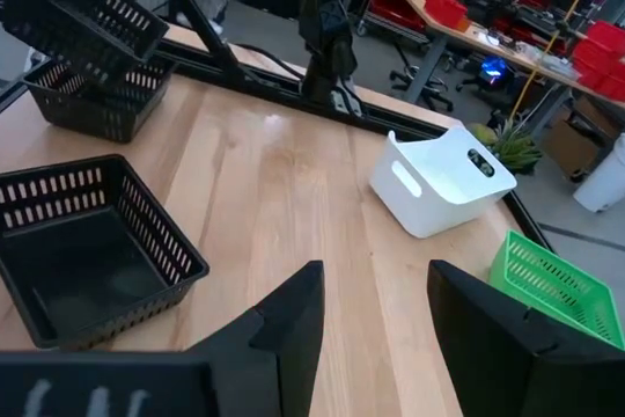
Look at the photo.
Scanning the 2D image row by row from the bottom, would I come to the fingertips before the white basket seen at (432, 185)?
Yes.
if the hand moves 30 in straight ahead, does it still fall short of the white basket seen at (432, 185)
No
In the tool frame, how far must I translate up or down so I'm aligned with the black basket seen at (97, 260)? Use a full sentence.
The gripper's vertical error to the black basket seen at (97, 260), expressed in its own frame, is 9.4 cm down.
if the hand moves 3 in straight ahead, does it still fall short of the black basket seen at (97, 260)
Yes
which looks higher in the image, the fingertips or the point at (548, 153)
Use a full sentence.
The point at (548, 153) is higher in the image.
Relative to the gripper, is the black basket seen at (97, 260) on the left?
Yes
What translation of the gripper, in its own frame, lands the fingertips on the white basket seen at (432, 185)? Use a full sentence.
The hand-frame displacement from the fingertips to the white basket seen at (432, 185) is 9.8 cm to the right, 7.4 cm down and 33.1 cm forward.
